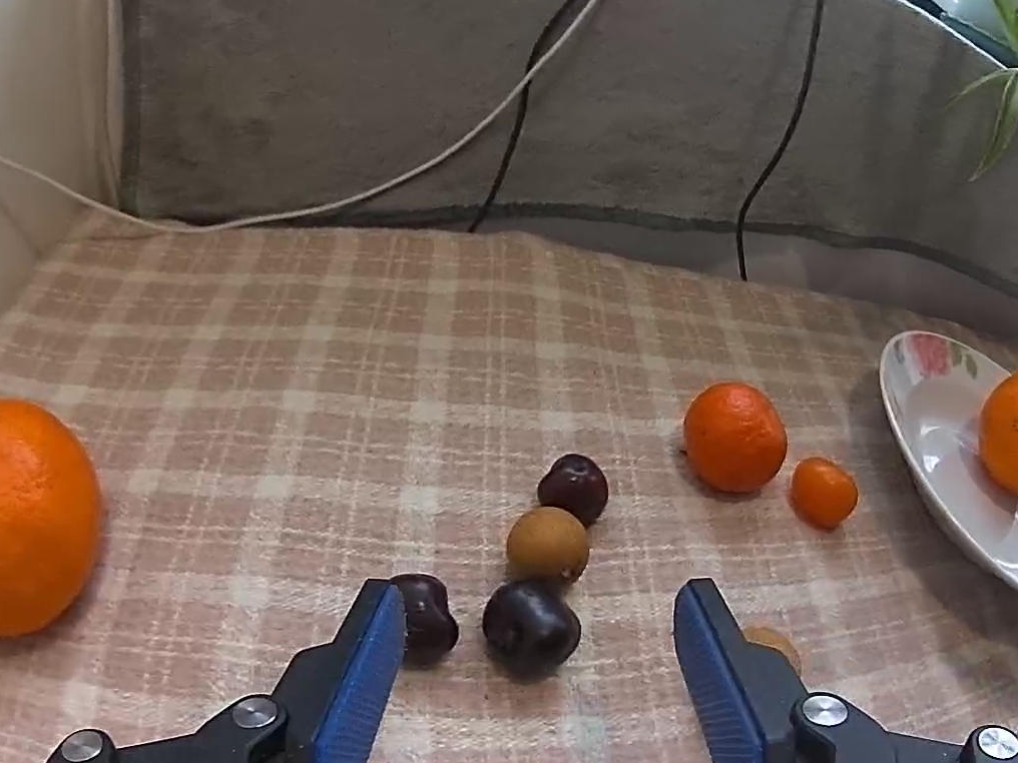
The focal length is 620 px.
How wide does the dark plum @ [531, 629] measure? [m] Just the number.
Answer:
0.026
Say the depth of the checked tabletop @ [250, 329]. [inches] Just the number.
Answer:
9.2
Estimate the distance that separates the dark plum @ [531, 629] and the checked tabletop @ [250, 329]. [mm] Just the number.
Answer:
169
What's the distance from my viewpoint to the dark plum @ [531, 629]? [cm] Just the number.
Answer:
15.9
